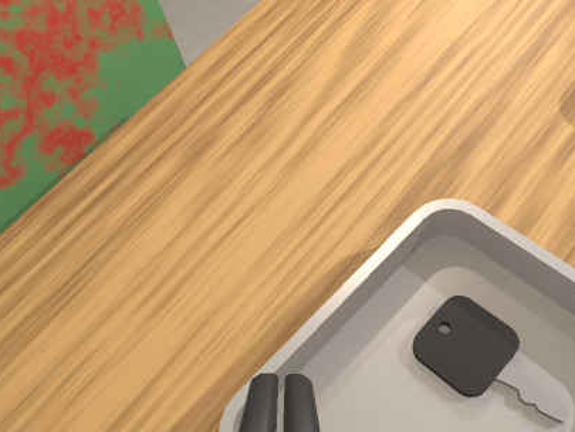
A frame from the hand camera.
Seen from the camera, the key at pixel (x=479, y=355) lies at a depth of 17.4 centimetres.
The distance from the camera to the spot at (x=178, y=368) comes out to 19.5 centimetres.
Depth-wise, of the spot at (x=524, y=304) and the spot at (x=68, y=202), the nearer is the spot at (x=524, y=304).
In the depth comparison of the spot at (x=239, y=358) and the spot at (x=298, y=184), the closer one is the spot at (x=239, y=358).
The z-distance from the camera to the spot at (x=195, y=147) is 24.7 centimetres.
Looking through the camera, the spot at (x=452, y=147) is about 22.6 centimetres away.
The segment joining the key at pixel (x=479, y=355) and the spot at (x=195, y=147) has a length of 14.4 centimetres.
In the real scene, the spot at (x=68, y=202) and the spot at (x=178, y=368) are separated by 9.3 centimetres, point to point.
